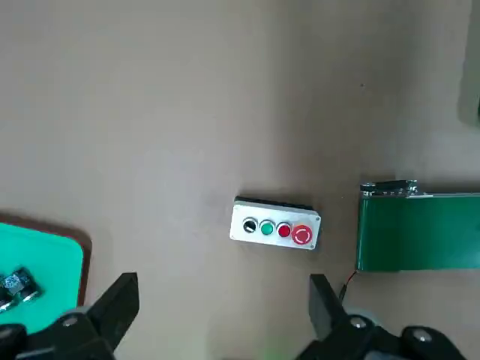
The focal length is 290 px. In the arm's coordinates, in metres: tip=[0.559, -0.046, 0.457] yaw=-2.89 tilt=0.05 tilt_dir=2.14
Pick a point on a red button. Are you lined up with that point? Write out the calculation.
Red button: pixel (302, 235)
Going straight down, the gripper lands at: (237, 169)
Error right in the image ≈ 0.122 m
Error up in the image ≈ -0.114 m
Image right, in the arm's axes = (cos(yaw), sin(yaw)) = (cos(-2.89), sin(-2.89)) = (-0.969, -0.249)
Image up, in the arm's axes = (-sin(yaw), cos(yaw)) = (0.249, -0.969)
Move = error right × image right + error up × image up = 0.122 × (-0.969, -0.249) + (-0.114) × (0.249, -0.969) = (-0.147, 0.080) m
New position = tip + move = (0.559, -0.046) + (-0.147, 0.080) = (0.412, 0.034) m
Distance to move = √((-0.147)² + 0.080²) = 0.167 m
Lined up (within 0.02 m)? 0.167 ≥ 0.02, so no
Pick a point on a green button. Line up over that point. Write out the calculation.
Green button: pixel (267, 228)
Going straight down, the gripper lands at: (237, 169)
Error right in the image ≈ 0.057 m
Error up in the image ≈ -0.103 m
Image right, in the arm's axes = (cos(yaw), sin(yaw)) = (cos(-2.89), sin(-2.89)) = (-0.969, -0.249)
Image up, in the arm's axes = (-sin(yaw), cos(yaw)) = (0.249, -0.969)
Move = error right × image right + error up × image up = 0.057 × (-0.969, -0.249) + (-0.103) × (0.249, -0.969) = (-0.081, 0.086) m
New position = tip + move = (0.559, -0.046) + (-0.081, 0.086) = (0.478, 0.040) m
Distance to move = √((-0.081)² + 0.086²) = 0.118 m
Lined up to begin with (within 0.02 m)? 0.118 ≥ 0.02, so no
